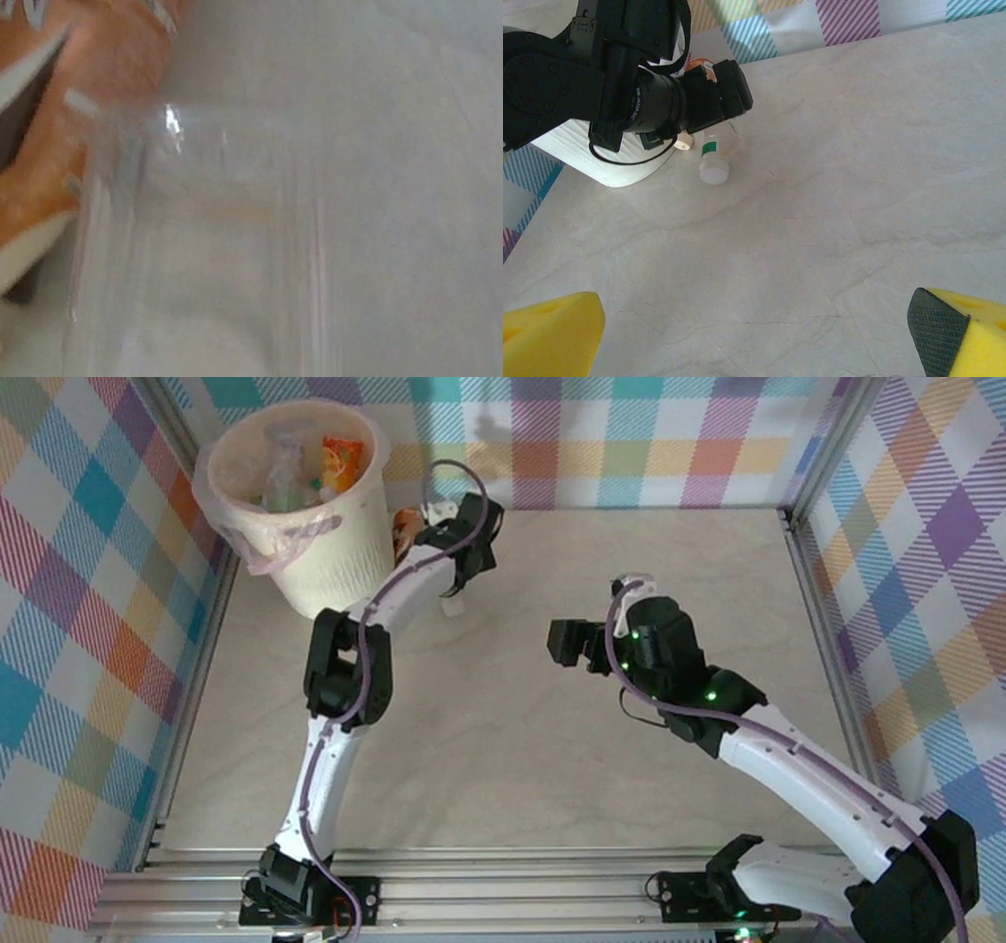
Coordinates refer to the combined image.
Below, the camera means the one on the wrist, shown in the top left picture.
Operator: For this image, determine the depth of the orange-labelled bottle at x=51, y=85. Use mm. A rough figure will do. Just the number.
Robot: 148
Operator: For this image, determine the depth of the surface at x=200, y=282. Use mm. A rough figure will do. Just the number.
Robot: 179
Operator: For this image, determine the depth of the surface at x=40, y=105. Use mm. A rough figure will do. Just the number.
Robot: 148
Operator: For this image, determine the depth of the surface at x=359, y=372. Use mm. A rough figure will do. Just the number.
Robot: 169
Operator: For this image, determine the depth of the surface at x=262, y=246. Use mm. A rough figure will do. Just the number.
Robot: 184
